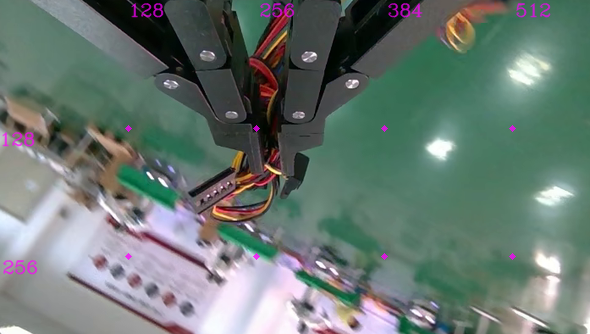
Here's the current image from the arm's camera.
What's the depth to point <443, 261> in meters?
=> about 3.81 m
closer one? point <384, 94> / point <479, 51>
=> point <479, 51>
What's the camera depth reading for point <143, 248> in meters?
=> about 6.31 m
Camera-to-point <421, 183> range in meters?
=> about 2.74 m
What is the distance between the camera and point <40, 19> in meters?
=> about 3.43 m
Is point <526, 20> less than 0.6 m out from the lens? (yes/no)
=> no
